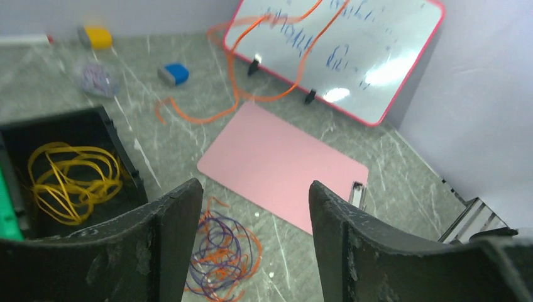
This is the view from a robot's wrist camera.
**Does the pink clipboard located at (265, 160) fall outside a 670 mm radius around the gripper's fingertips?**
no

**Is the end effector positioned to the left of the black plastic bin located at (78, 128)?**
no

